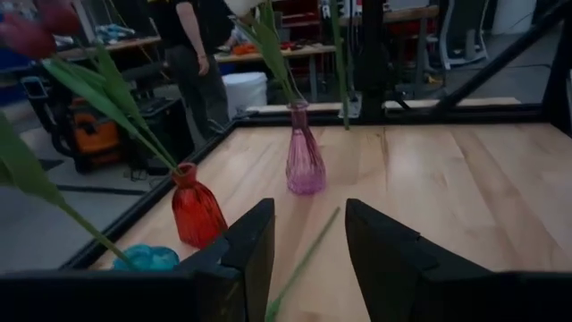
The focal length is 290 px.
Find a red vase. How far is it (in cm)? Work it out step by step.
Position in the image: (199, 219)
Edge pixels: (174, 213), (214, 196)
Apparent span = √((214 − 174)² + (213 − 196)²) = 43 px
Actual span ≈ 5.6 cm
Depth = focal length × actual span / apparent span = 290 × 5.6 / 43 = 37.8 cm
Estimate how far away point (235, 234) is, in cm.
7.4
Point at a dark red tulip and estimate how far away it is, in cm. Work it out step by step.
Position in the image: (27, 37)
Edge pixels: (21, 53), (34, 23)
Apparent span = √((34 − 21)² + (53 − 23)²) = 33 px
Actual span ≈ 3.2 cm
Depth = focal length × actual span / apparent span = 290 × 3.2 / 33 = 28.1 cm
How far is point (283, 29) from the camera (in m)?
3.036
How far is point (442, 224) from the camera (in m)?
0.382
